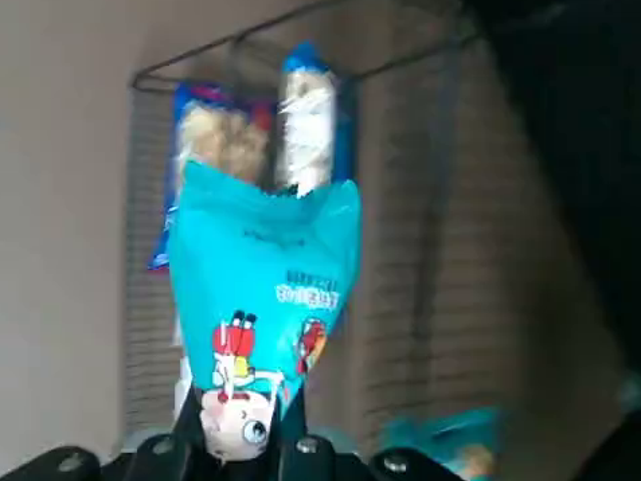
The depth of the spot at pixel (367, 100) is 66.4 cm.
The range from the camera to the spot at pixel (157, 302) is 56.4 cm.
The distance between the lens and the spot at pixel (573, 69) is 66.2 cm.
